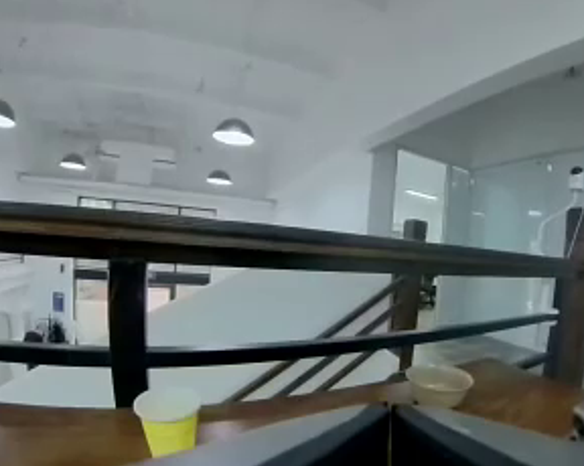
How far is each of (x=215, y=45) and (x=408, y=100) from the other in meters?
2.837

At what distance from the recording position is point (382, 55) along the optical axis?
9.615 ft

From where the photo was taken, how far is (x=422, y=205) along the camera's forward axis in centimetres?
408.6

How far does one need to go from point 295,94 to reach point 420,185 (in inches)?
98.23

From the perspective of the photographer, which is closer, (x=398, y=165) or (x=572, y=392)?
(x=572, y=392)

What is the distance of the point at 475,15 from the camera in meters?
1.702

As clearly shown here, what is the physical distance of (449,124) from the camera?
3.393 m

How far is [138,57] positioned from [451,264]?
510.1cm

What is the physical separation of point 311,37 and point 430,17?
1.780 metres

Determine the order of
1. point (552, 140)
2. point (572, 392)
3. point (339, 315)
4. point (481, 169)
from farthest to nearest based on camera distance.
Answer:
1. point (481, 169)
2. point (552, 140)
3. point (339, 315)
4. point (572, 392)

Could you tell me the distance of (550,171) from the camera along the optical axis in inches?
107.55

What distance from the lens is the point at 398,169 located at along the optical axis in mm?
3996

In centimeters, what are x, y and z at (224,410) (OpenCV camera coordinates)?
(-11.8, 27.1, 44.7)

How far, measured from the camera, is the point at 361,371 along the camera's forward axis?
7.428 feet

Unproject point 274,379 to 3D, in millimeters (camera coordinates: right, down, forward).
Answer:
(-161, 1045, 2103)

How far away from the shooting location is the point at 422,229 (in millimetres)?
2354

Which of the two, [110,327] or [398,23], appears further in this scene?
[398,23]

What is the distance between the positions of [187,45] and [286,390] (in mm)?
4274

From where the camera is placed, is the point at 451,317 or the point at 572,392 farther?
the point at 451,317

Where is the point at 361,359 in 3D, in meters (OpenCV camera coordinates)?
(0.523, 1.019, 2.281)

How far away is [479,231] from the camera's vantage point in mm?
3737

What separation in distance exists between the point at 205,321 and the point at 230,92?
13.598ft

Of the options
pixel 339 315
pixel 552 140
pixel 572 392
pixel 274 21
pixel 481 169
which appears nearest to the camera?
pixel 572 392
